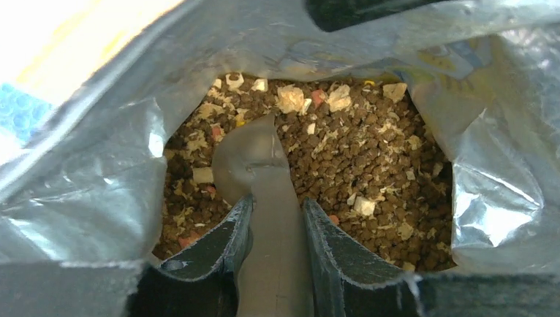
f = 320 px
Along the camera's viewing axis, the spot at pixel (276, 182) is 15 centimetres out.
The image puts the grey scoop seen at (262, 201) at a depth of 14 centimetres.
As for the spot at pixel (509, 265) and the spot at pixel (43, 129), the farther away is the spot at pixel (509, 265).
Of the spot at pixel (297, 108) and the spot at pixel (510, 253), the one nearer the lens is the spot at pixel (510, 253).
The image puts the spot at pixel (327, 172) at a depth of 23 centimetres.
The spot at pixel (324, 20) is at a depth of 8 centimetres.
